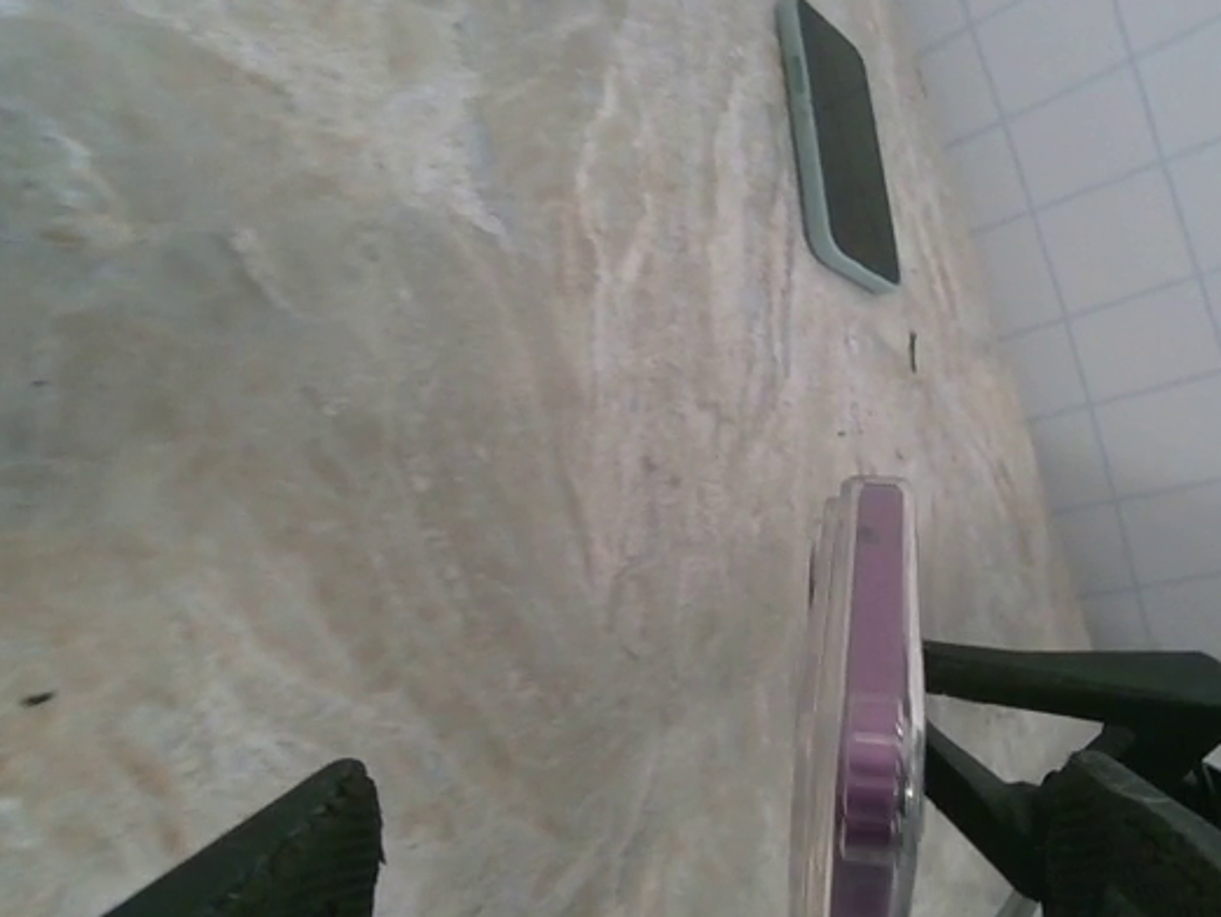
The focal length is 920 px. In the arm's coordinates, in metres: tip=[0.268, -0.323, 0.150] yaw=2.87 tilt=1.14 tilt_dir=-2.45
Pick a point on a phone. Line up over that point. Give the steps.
Phone: pixel (843, 188)
Where the gripper would land: (165, 823)
Offset right in the picture: about 0.246 m
Offset up in the picture: about 0.294 m
Picture right, in the arm's axes = (cos(yaw), sin(yaw)) = (cos(2.87), sin(2.87)) = (-0.963, 0.268)
Picture up, in the arm's axes = (-sin(yaw), cos(yaw)) = (-0.268, -0.963)
Move = offset right * picture right + offset up * picture up = 0.246 * (-0.963, 0.268) + 0.294 * (-0.268, -0.963) = (-0.316, -0.217) m
New position = tip + move = (0.268, -0.323) + (-0.316, -0.217) = (-0.048, -0.540) m
Distance to move = sqrt((-0.316)^2 + (-0.217)^2) = 0.383 m
Already lined up (within 0.02 m)? 0.383 >= 0.02, so no
